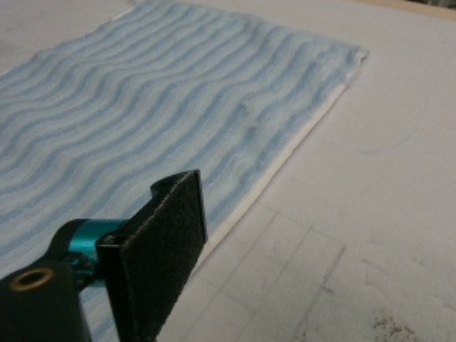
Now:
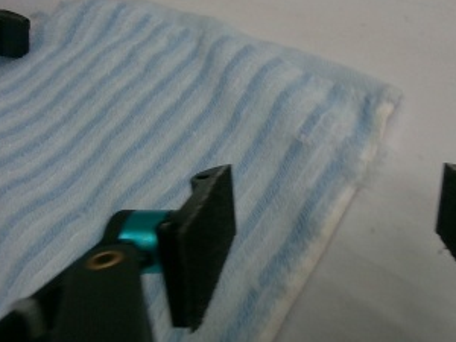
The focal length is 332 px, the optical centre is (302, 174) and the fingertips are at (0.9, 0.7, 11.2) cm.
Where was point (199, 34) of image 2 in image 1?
[245, 22]
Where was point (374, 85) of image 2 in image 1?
[354, 46]
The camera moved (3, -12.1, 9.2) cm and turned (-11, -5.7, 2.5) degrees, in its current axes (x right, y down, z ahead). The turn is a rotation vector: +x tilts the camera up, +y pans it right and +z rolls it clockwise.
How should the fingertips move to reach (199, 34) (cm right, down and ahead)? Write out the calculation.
In image 1: (245, 22)
Lens distortion: small
Corrected for the turn = (245, 22) rotated by (11, 5.7, -2.5) degrees = (265, -58)
Parallax in y = -58 - 34 = -92 px
Pixels from centre = -58 - 174 = -232 px
Depth = (focal length * move down - pixels from centre * move ahead) / parallax = (332 * (-12.1) - (-232) * 9.2) / (-92) = (-4017.2 - (-2134.4)) / (-92) = -1882.8 / (-92) = 20.5 cm
Right of the camera = (x - centre x) * depth / focal length = (199 - 302) * 20.5 / 332 = -6.4 cm
Down from the camera = (y - centre y) * depth / focal length = (34 - 174) * 20.5 / 332 = -8.6 cm
Offset = (right, down, depth) - fingertips = (-6.4, -8.6, 20.5) - (0.9, 0.7, 11.2) = (-7.3, -9.3, 9.3) cm
Would the fingertips close on that exact spot? no
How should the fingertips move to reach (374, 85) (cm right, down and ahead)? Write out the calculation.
In image 1: (354, 46)
Lens distortion: small
Corrected for the turn = (354, 46) rotated by (11, 5.7, -2.5) degrees = (388, -41)
Parallax in y = -41 - 85 = -126 px
Pixels from centre = -41 - 174 = -215 px
Depth = (focal length * move down - pixels from centre * move ahead) / parallax = (332 * (-12.1) - (-215) * 9.2) / (-126) = (-4017.2 - (-1978)) / (-126) = -2039.2 / (-126) = 16.2 cm
Right of the camera = (x - centre x) * depth / focal length = (374 - 302) * 16.2 / 332 = 3.5 cm
Down from the camera = (y - centre y) * depth / focal length = (85 - 174) * 16.2 / 332 = -4.3 cm
Offset = (right, down, depth) - fingertips = (3.5, -4.3, 16.2) - (0.9, 0.7, 11.2) = (2.6, -5.0, 5.0) cm
Would the fingertips close on that exact spot? no
